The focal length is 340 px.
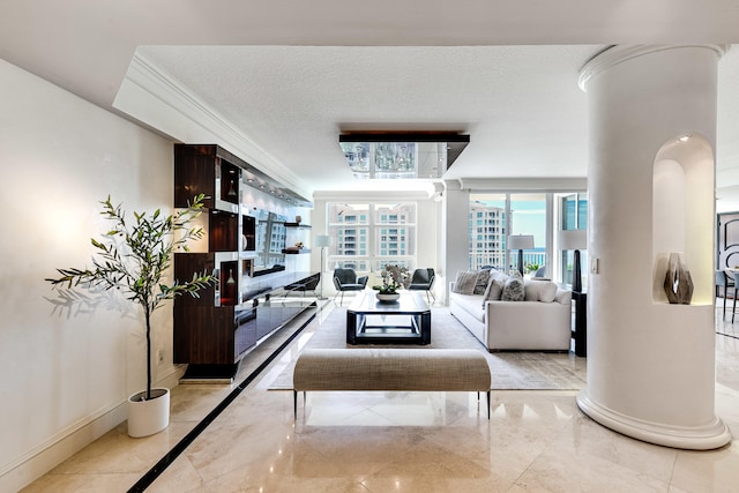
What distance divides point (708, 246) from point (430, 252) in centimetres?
649

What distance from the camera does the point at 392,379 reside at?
2535 mm

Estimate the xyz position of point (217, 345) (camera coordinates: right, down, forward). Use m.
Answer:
(-1.42, 0.93, 3.19)

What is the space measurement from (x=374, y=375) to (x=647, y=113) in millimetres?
2604

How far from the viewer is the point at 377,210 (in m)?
8.99

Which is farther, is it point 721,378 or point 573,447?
point 721,378

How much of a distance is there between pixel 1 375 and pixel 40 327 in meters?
0.29

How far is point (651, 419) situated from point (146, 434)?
11.2 feet

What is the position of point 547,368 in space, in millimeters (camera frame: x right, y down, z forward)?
(1882, 1291, 3602)

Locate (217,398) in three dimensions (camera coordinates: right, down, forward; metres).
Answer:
(-1.30, 1.30, 2.92)

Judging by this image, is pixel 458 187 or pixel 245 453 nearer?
pixel 245 453

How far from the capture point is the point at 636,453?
2.15 metres

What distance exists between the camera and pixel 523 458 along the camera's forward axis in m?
2.10

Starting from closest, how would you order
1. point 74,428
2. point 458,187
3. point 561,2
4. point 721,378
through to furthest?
point 561,2 → point 74,428 → point 721,378 → point 458,187

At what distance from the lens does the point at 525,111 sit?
3408 mm

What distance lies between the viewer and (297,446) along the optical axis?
2.23 meters

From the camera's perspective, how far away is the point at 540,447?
7.27 feet

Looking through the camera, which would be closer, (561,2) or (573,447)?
(561,2)

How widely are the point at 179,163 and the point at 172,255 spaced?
85 centimetres

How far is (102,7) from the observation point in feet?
5.06

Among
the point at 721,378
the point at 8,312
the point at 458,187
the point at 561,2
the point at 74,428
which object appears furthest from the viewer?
the point at 458,187

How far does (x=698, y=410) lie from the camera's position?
88.0 inches

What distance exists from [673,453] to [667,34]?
243 centimetres
